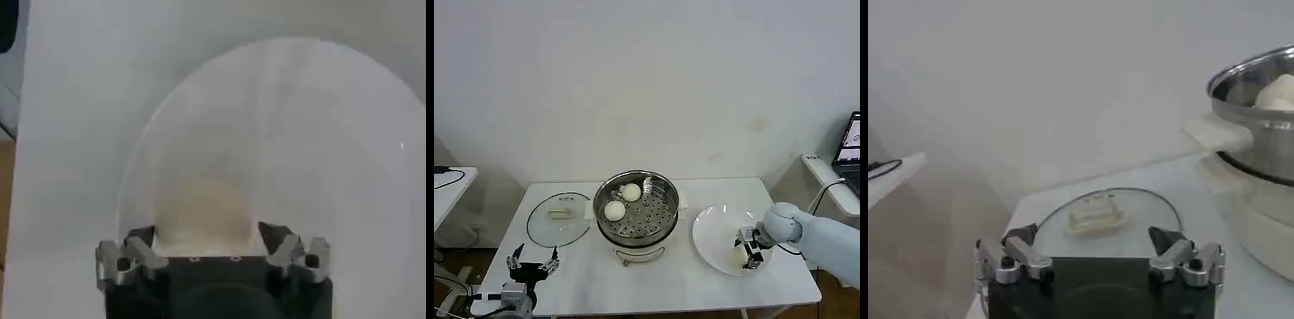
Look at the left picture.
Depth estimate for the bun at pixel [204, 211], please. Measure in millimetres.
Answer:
approx. 242 millimetres
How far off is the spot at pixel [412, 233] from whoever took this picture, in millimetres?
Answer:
approx. 281 millimetres
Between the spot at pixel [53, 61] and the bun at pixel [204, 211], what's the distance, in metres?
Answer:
approx. 0.175 metres
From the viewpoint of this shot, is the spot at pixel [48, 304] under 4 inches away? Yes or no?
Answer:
no
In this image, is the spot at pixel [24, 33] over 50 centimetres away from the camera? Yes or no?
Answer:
yes
